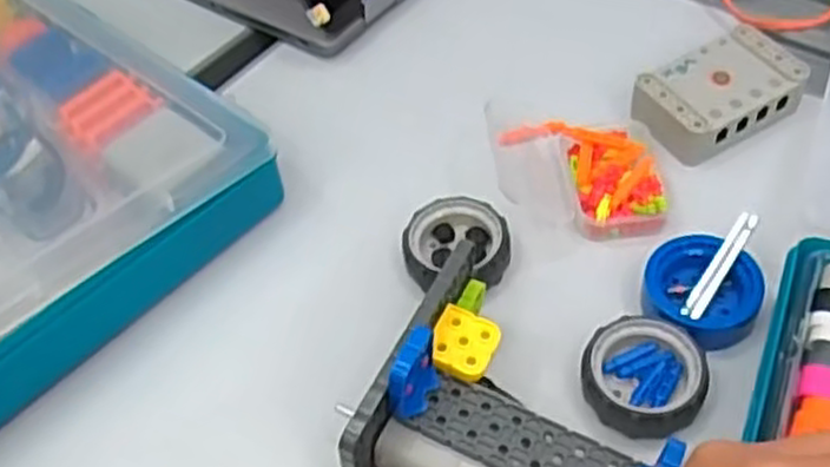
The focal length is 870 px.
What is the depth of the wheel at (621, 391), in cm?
35.3
